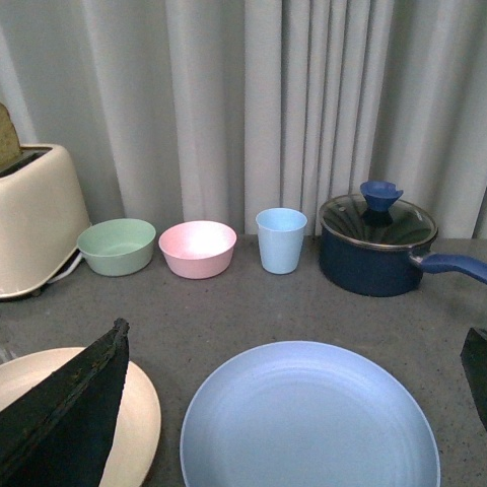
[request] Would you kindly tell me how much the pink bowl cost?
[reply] I'm sorry, but the photo can't tell me the price of the pink bowl.
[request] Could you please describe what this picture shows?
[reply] The picture shows a gray speckled surface holding two plates, two small bowls, a cup, a lidded pot and a toaster with bread in it, with light gray curtains behind and dark gripper fingers at the edges.
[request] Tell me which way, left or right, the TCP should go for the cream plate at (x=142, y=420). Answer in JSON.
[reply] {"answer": "left"}
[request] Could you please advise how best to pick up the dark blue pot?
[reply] Please grip it firmly by its long side handle and keep it level so the lid stays on.
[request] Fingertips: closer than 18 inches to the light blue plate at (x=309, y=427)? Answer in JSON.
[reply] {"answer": true}
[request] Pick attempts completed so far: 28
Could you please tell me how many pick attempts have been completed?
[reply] 28 pick attempts.
